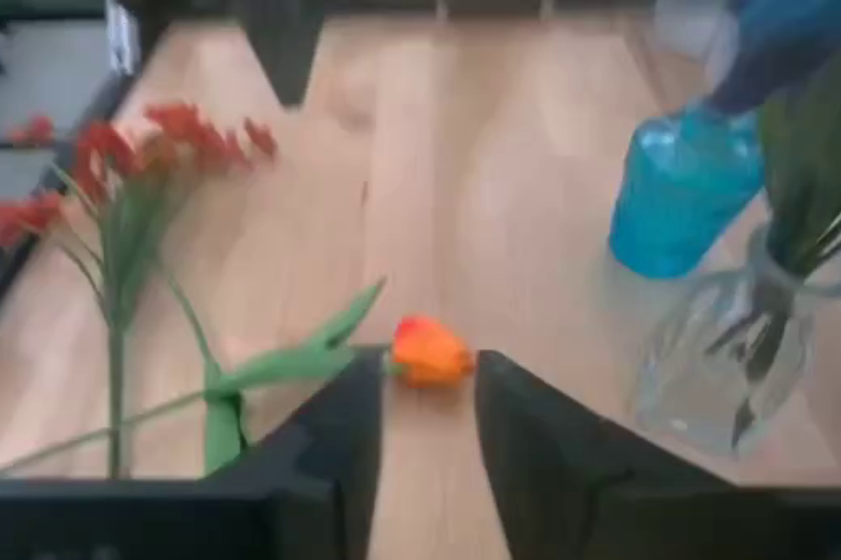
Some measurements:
**Question:** the orange tulip at column 431, row 356 broader than 70 mm
Answer yes or no.
**Answer:** No.

**Question:** distance camera the orange tulip at column 431, row 356
Answer in mm. Tell me briefly.
**Answer:** Maybe 257 mm.

